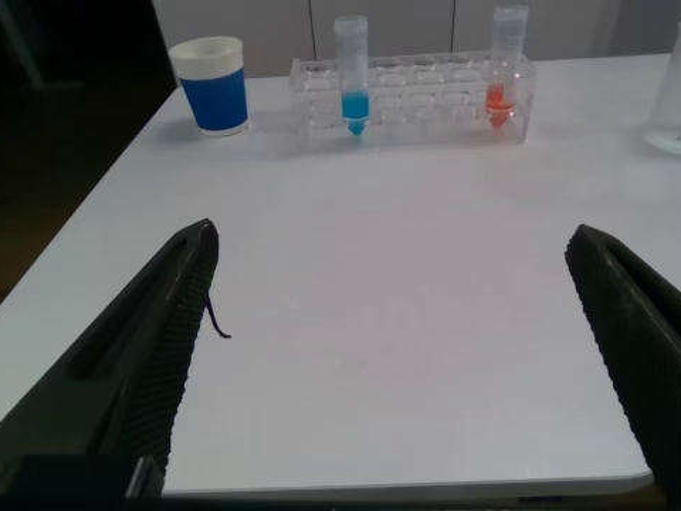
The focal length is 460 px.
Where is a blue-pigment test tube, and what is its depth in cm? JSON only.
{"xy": [349, 23], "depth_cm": 41.8}
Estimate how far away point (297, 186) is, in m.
0.431
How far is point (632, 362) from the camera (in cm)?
8.4
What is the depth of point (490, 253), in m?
0.341
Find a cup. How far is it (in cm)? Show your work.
Pixel: (207, 58)
Endpoints: (204, 37), (212, 135)
Apparent span = sqrt((212 - 204)^2 + (135 - 37)^2) = 98 px
Physical span: about 10.6 cm
Distance = focal length * physical span / apparent span = 460 * 10.6 / 98 = 49.8 cm
